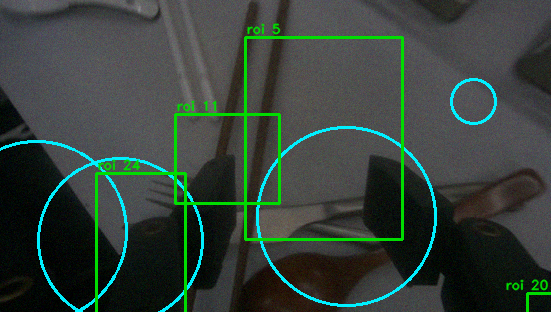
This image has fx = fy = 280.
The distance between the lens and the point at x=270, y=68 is 20.0cm.
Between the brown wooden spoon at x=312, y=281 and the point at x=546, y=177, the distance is 15.4cm.
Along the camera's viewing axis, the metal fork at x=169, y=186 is 18.5cm out.
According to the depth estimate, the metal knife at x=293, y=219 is 16.5cm from the camera.
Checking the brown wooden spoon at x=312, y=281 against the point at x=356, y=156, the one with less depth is the brown wooden spoon at x=312, y=281.
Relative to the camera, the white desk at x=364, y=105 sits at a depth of 18.9cm.
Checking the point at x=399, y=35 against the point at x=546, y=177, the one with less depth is the point at x=546, y=177.
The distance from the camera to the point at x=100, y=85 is 21.0cm.
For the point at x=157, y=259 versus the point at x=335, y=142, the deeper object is the point at x=335, y=142.
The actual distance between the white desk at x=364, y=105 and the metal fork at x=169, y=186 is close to 14.0cm.
